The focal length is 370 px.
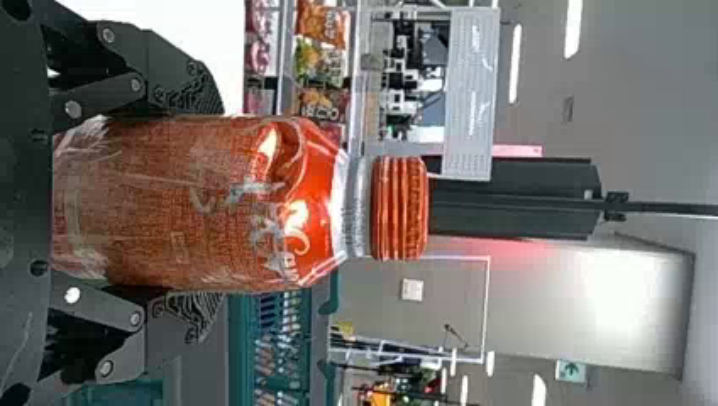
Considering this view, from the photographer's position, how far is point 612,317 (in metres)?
2.118

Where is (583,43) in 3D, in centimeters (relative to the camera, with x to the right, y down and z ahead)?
(232.3, -164.5, 376.4)

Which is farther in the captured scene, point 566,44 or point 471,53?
point 566,44

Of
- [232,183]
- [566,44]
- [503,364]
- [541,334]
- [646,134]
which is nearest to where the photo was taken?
[232,183]

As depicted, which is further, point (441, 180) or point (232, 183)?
point (441, 180)

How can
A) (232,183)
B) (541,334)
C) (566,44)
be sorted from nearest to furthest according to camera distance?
(232,183) < (541,334) < (566,44)

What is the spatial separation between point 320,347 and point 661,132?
297.0 centimetres

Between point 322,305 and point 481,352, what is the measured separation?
6.273ft

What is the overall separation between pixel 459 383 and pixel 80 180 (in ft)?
22.936

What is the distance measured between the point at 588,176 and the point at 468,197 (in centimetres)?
50.4

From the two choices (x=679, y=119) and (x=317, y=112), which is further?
(x=679, y=119)

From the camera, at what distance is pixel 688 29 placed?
239.4 cm

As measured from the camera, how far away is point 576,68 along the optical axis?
3861 mm

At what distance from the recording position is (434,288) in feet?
7.459

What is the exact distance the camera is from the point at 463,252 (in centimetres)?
224.6

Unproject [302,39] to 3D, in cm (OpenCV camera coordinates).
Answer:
(-22.8, -65.0, 146.6)

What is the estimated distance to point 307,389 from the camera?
1.847ft

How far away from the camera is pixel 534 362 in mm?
4286

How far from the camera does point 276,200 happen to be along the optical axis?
117mm

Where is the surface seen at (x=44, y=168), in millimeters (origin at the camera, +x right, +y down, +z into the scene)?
(-76, -8, 87)

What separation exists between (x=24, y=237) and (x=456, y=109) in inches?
60.21

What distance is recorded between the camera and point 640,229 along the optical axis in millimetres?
2519

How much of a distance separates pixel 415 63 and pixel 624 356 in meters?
8.553
